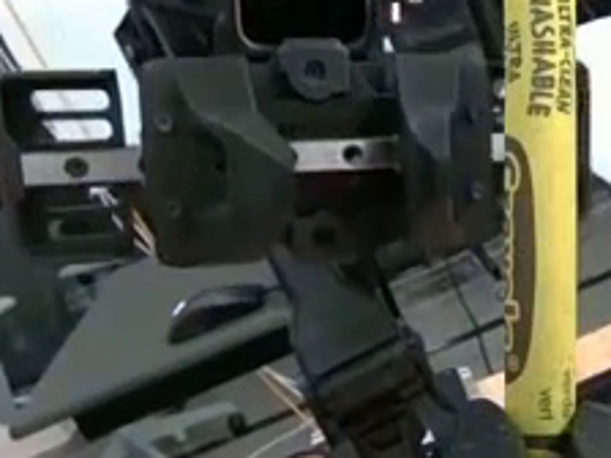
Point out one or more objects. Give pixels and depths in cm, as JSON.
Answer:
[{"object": "yellow-olive crayon", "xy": [538, 132], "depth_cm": 9.6}]

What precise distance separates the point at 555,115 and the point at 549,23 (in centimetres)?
1.1

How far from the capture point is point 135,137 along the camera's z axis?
289 millimetres

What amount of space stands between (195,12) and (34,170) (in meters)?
0.102

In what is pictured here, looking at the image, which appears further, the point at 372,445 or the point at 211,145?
the point at 372,445

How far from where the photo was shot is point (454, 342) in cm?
277.4

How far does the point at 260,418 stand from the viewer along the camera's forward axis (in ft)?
9.968

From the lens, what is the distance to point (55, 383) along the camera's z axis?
3.709 ft

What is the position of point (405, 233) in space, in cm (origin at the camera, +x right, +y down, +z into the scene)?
(3.6, 0.2, 31.1)

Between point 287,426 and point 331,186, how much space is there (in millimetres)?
2675

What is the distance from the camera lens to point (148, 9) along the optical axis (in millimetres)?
361

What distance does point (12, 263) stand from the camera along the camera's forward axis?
2.900 meters

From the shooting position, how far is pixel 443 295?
3.200m

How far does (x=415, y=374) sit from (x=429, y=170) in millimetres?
355

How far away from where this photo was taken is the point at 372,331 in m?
0.592

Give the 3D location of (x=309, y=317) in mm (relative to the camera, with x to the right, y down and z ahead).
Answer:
(5, 60, 601)

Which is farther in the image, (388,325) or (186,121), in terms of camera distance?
(388,325)

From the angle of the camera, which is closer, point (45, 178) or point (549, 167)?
point (549, 167)
